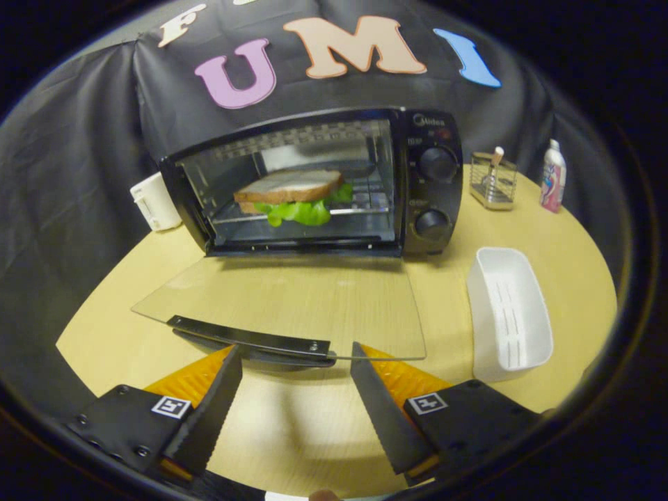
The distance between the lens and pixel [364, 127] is 182 mm.
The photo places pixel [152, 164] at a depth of 620 mm.
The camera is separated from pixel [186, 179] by 232 mm.
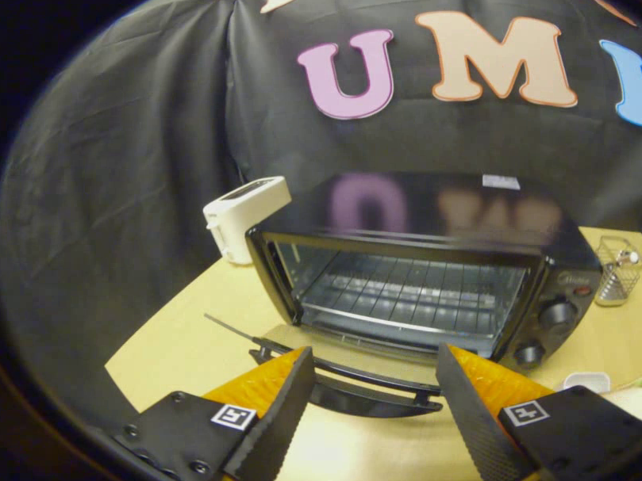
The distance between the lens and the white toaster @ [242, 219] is 533 mm.
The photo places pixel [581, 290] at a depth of 113 mm.
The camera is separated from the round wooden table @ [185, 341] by 401 mm.
